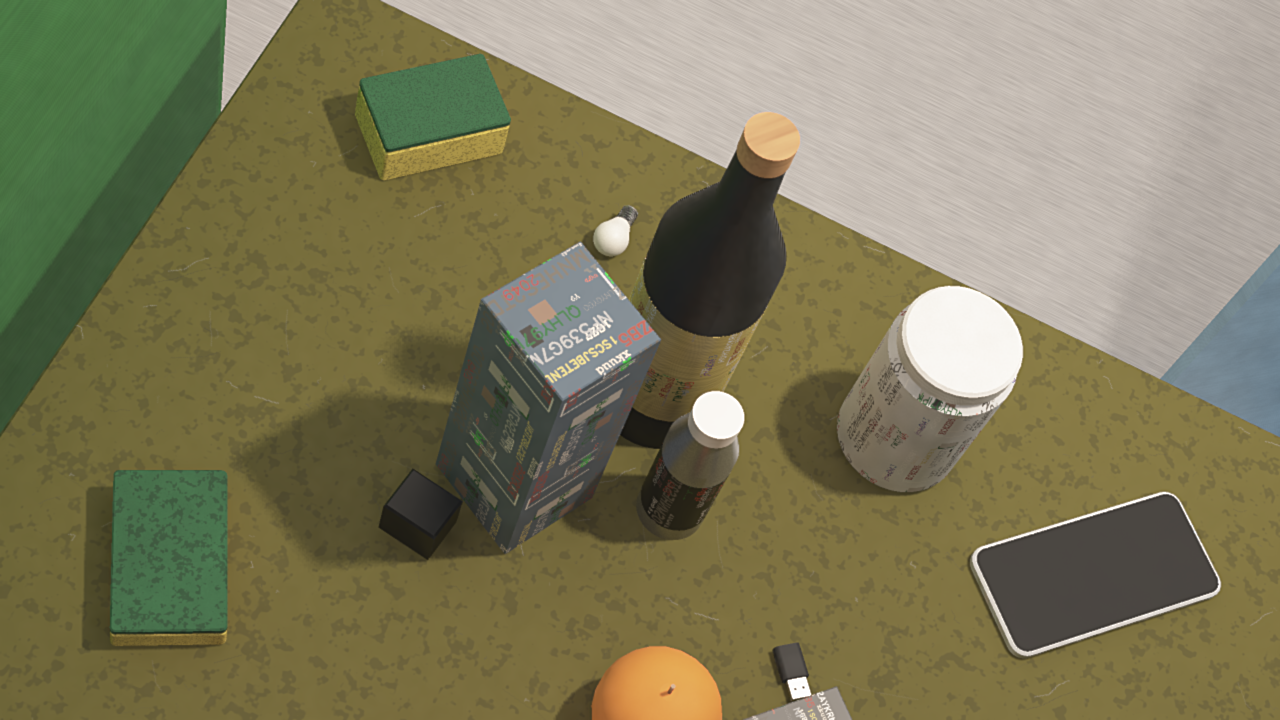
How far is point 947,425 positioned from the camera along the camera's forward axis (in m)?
1.308

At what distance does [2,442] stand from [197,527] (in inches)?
5.24

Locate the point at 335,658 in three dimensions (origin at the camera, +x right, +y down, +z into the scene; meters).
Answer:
(-0.177, 0.174, 1.272)

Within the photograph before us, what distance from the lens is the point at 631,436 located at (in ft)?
4.497

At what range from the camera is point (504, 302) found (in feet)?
3.813

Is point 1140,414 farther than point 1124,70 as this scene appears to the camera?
No

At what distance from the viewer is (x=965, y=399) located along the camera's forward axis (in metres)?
1.284

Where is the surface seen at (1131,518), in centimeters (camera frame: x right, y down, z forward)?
(31.8, 10.3, 141.3)

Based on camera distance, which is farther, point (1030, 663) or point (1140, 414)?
point (1140, 414)

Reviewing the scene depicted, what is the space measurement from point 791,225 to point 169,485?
1.504 feet

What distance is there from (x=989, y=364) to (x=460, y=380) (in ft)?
1.028

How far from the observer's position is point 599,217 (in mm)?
1450

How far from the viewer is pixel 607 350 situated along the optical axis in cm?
116.1

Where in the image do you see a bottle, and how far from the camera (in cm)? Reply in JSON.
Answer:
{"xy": [691, 467], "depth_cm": 126.6}

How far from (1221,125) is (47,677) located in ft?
6.095

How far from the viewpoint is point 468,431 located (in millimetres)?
1270

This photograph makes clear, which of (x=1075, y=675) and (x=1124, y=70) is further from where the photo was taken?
(x=1124, y=70)

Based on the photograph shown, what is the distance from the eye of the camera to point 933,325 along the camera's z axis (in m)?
1.298
